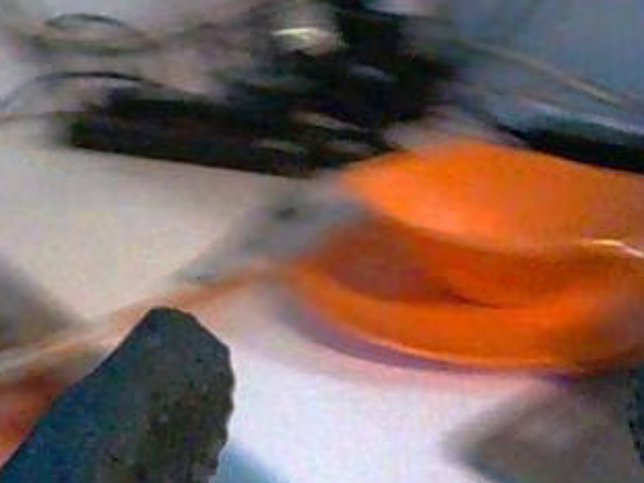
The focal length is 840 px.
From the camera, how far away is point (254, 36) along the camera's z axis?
94.4cm

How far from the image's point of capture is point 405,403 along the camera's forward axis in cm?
38.0

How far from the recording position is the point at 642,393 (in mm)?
99

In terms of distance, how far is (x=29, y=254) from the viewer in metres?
0.54

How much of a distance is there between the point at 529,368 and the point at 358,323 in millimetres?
89

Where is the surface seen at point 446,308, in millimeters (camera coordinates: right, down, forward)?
(66, 36, 438)

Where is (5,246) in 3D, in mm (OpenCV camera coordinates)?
(-208, 4, 558)

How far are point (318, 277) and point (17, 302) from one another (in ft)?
0.68

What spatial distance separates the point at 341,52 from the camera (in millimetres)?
833

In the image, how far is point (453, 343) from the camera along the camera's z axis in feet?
1.34

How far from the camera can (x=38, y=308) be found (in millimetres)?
510

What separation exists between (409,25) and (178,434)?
78.4 centimetres

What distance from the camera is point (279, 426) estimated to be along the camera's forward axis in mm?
364

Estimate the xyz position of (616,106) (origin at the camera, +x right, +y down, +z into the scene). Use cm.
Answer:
(27.7, -12.8, 77.3)

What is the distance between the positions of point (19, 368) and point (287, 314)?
0.466 ft

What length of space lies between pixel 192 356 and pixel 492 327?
0.34 meters

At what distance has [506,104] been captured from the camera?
872 mm
